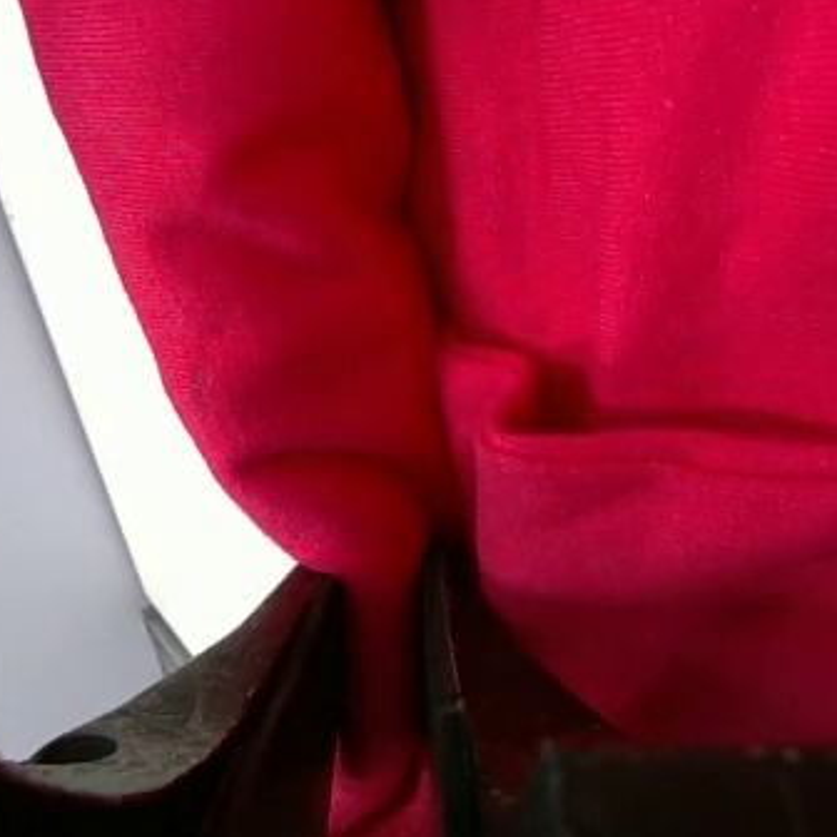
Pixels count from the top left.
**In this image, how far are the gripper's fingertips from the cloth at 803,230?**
90 millimetres

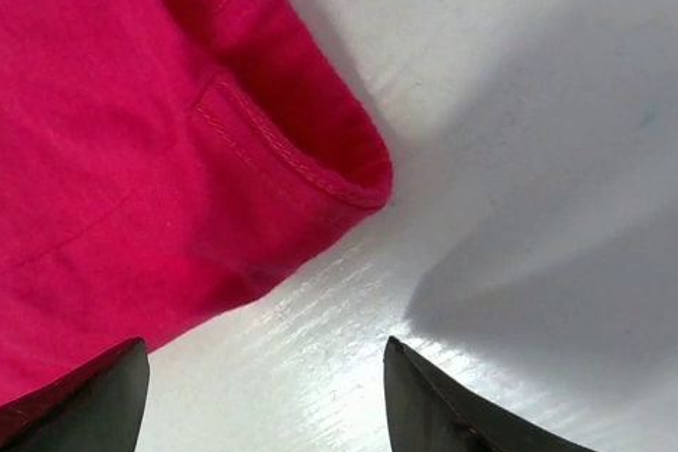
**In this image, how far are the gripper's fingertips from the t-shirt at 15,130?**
118 millimetres

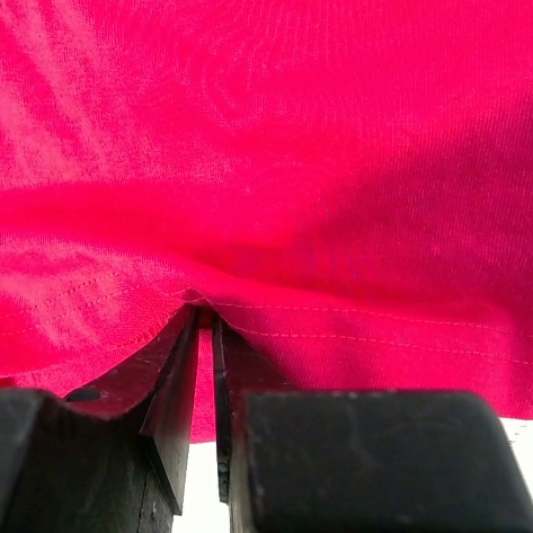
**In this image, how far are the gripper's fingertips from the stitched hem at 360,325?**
50 millimetres

